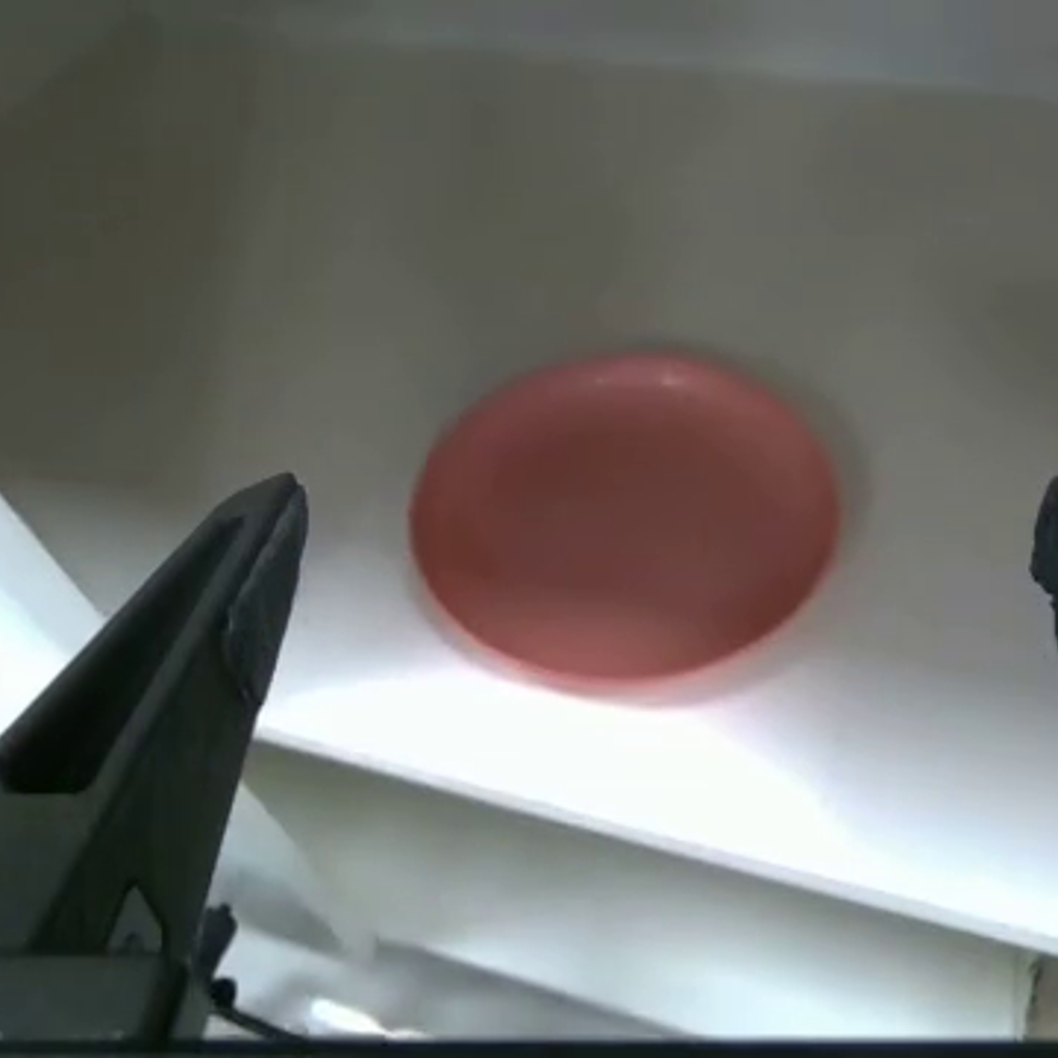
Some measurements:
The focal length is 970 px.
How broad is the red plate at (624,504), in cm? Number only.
15.6
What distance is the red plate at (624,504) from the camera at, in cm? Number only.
36.9
